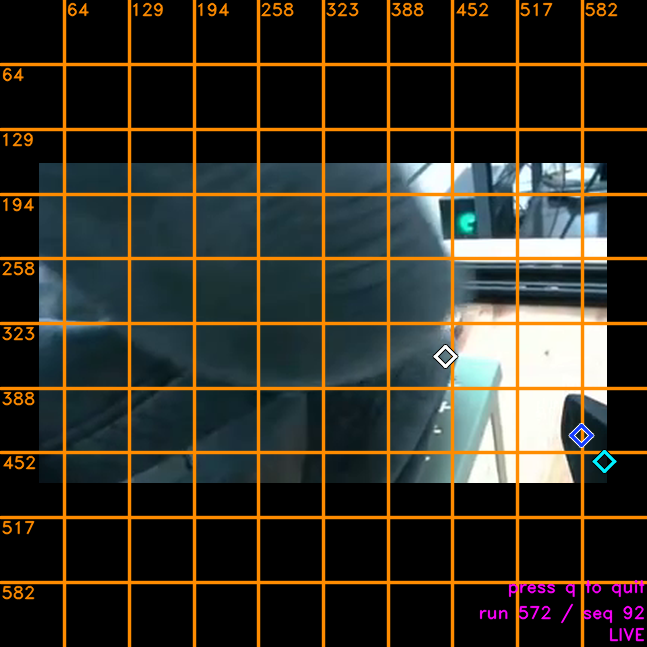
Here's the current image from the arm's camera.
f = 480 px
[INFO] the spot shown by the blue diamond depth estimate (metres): 0.089
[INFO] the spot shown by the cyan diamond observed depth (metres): 0.080
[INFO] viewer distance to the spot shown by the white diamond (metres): 0.177
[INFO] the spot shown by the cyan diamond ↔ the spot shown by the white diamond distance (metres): 0.098
